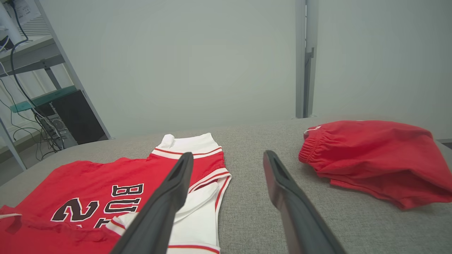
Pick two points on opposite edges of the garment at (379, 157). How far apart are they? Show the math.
Physical size ≈ 10.5 cm
Endpoints: (370, 194), (390, 121)
Apparent size = √((390 - 370)² + (194 - 121)²) = 76 px
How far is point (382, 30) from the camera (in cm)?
55.9
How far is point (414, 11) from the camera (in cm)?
51.7
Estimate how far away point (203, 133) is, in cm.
46.5
